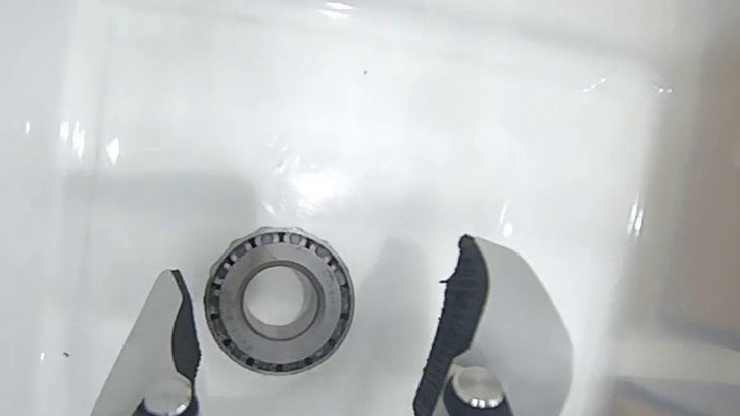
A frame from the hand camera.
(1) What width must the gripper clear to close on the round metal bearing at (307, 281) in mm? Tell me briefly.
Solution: The round metal bearing at (307, 281): about 37 millimeters.
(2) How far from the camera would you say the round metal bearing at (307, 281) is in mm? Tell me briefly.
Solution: Roughly 126 millimeters from the viewpoint.
